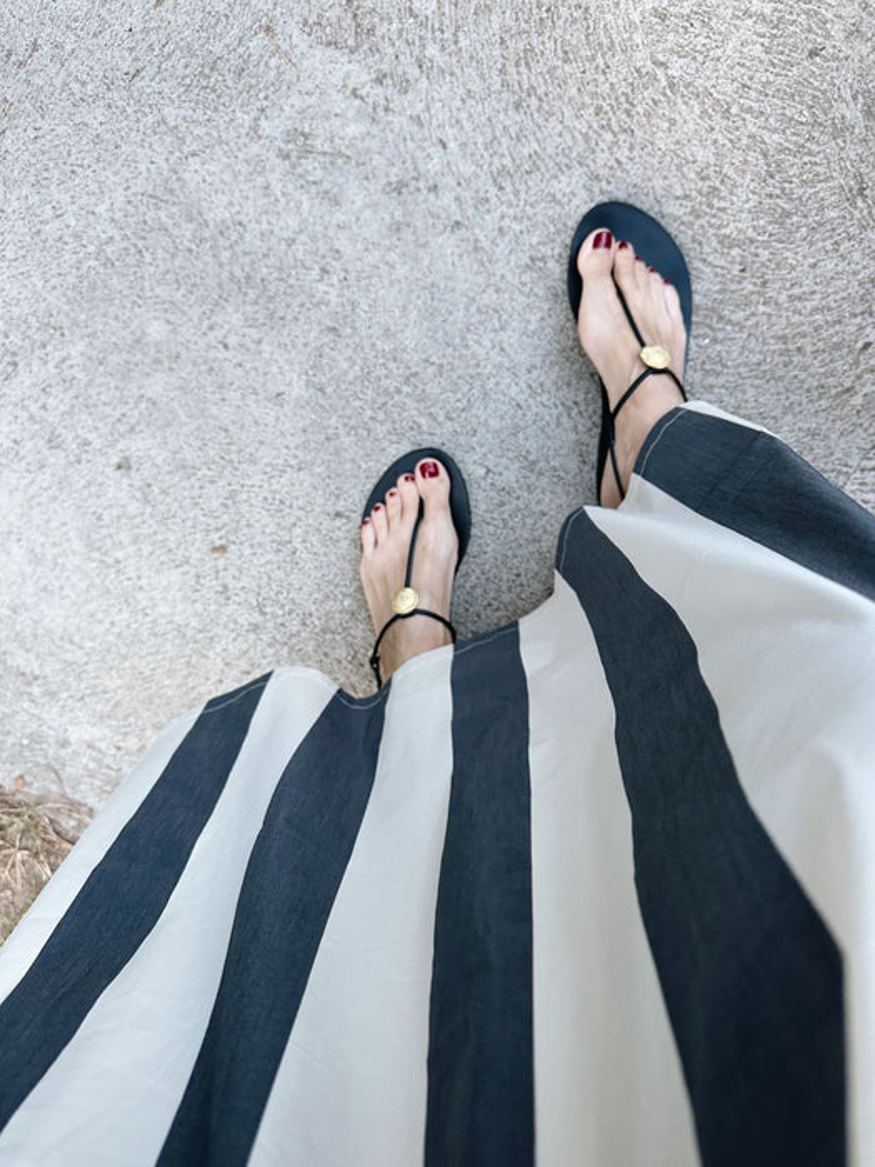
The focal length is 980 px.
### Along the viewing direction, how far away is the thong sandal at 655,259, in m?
Approximately 0.720 m.

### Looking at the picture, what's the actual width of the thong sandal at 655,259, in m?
Approximately 0.091 m.

